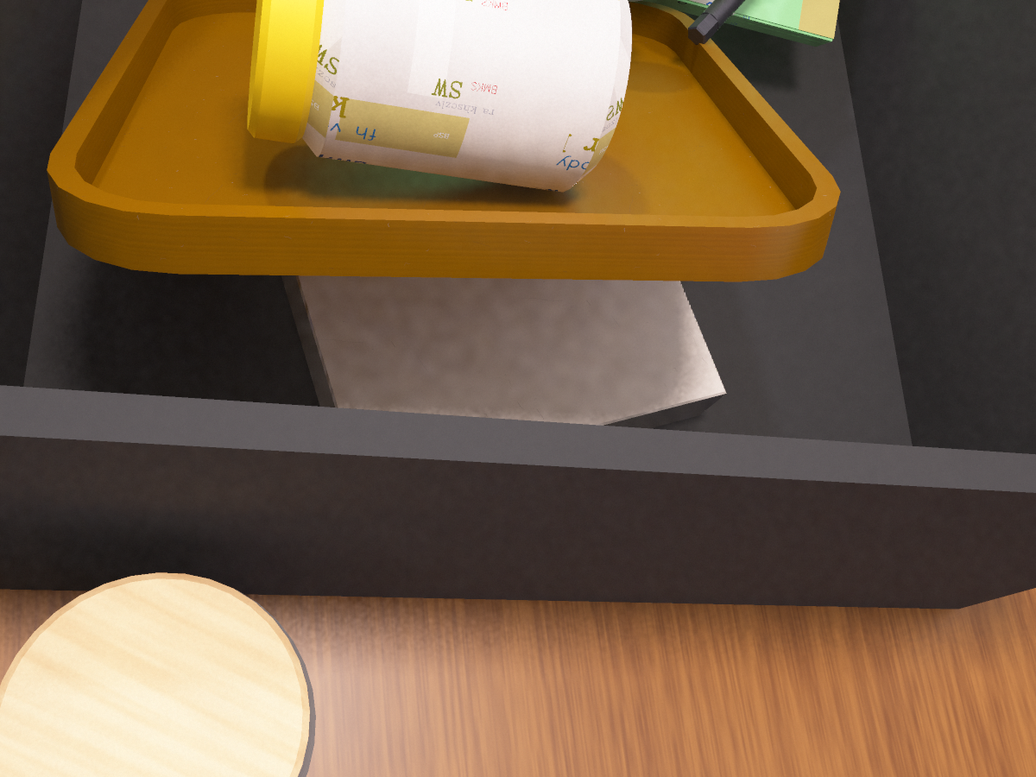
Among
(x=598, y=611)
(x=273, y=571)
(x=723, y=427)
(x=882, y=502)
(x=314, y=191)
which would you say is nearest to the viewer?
(x=882, y=502)

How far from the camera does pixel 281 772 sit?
266 millimetres

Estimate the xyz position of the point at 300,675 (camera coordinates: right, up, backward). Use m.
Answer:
(-0.057, -0.075, -0.276)

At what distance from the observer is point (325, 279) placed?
408mm

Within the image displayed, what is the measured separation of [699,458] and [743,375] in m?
0.222

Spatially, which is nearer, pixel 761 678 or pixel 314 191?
pixel 314 191

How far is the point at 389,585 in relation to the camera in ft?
1.250

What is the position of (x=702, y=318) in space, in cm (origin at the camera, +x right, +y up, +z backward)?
(8.4, 3.2, -48.3)

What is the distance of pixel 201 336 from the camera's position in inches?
16.37

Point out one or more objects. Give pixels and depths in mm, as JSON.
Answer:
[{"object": "tray", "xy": [650, 165], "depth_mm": 358}]

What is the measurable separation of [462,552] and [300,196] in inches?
4.75

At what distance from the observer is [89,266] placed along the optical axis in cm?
41.4

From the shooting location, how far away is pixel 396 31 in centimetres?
27.1

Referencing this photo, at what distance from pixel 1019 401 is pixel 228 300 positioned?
0.319 m

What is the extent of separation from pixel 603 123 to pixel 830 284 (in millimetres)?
251

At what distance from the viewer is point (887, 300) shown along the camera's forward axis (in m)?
0.515

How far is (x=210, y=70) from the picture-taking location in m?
0.402

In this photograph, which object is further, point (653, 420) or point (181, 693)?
point (653, 420)
